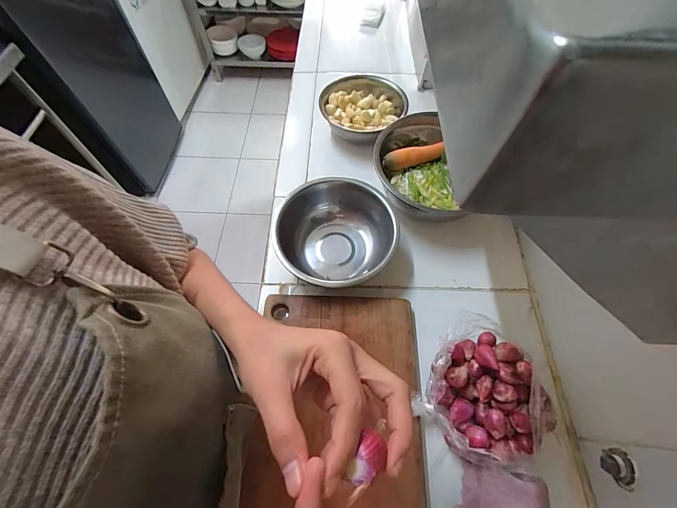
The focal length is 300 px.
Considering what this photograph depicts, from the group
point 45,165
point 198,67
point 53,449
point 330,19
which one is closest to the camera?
point 53,449

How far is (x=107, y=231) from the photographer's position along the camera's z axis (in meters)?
0.236

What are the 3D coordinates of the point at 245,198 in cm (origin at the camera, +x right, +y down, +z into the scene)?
(-60.8, -36.1, 198.1)

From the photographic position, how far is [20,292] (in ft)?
0.551

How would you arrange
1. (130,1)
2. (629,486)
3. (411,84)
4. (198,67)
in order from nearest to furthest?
(629,486), (411,84), (130,1), (198,67)

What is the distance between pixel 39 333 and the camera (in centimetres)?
16.6

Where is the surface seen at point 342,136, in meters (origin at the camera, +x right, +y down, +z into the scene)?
(0.008, -0.245, 0.637)

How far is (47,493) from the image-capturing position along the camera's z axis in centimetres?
15.2

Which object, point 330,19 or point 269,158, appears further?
point 269,158

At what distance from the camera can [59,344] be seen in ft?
0.563

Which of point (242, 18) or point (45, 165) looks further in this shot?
point (242, 18)

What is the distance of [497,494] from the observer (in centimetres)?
36.1

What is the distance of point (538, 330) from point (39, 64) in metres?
1.627

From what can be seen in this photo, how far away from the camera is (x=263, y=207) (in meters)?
1.968

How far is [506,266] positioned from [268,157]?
1.671 meters

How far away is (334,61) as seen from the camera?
3.510 ft

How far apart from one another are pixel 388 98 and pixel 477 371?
572 mm

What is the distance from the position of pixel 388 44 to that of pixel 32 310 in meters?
1.060

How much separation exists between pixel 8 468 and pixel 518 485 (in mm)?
453

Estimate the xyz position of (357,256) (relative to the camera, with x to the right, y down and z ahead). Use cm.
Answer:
(3.4, 0.5, 53.3)

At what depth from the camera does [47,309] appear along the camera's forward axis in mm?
175

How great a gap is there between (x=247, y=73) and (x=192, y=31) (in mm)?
423

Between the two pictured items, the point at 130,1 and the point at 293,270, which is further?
the point at 130,1
